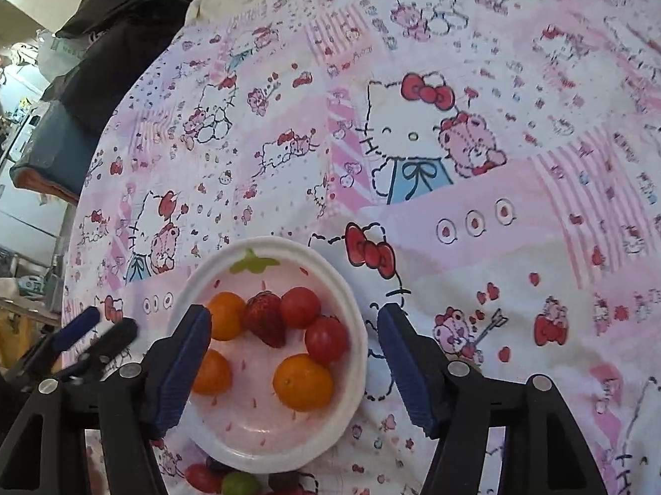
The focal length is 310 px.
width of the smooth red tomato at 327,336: 3cm.
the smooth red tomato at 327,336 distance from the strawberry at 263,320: 6cm.
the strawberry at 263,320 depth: 23cm.
